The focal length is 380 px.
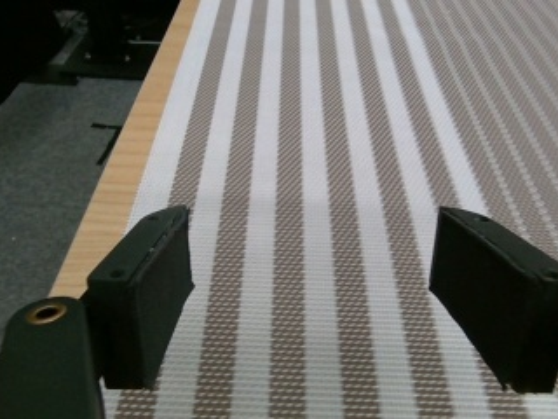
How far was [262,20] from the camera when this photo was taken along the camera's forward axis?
9.92 inches

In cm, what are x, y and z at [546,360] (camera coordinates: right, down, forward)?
(5.0, 2.8, 7.0)

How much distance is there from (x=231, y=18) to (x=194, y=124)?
0.107 m

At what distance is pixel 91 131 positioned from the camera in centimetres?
108.6

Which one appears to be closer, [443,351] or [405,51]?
[443,351]

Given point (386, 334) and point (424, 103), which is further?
point (424, 103)

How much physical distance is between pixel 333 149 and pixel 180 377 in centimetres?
11.7

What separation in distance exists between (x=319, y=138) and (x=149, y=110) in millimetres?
88

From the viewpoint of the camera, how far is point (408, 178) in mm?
170

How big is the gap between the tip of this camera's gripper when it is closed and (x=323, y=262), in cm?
3.3

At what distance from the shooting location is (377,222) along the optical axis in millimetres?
155

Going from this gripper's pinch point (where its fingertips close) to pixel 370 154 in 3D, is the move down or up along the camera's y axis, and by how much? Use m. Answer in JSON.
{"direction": "up", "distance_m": 0.033}

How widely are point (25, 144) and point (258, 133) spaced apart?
1122 millimetres

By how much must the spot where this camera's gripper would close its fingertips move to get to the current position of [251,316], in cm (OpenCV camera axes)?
(-1.9, 2.9, 1.6)

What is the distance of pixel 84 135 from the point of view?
1.076 meters

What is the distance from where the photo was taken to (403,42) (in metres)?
0.240

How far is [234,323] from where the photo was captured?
0.128 metres

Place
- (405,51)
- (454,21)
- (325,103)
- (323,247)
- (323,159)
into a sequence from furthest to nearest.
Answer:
(454,21) > (405,51) > (325,103) > (323,159) > (323,247)

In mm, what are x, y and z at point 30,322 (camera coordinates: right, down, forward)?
(-40, 18, 61)

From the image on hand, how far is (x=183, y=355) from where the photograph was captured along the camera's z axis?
12.2cm

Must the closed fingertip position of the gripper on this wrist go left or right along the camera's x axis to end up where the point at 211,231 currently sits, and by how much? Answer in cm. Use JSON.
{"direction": "left", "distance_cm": 3.6}

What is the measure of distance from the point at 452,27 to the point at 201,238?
0.227m

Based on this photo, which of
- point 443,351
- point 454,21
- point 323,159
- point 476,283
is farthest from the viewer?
point 454,21

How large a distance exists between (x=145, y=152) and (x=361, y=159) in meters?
0.100

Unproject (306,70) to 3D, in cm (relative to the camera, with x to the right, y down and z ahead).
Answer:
(1.6, -8.0, 21.8)

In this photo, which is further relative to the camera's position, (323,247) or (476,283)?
(323,247)

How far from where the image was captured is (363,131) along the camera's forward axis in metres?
0.188
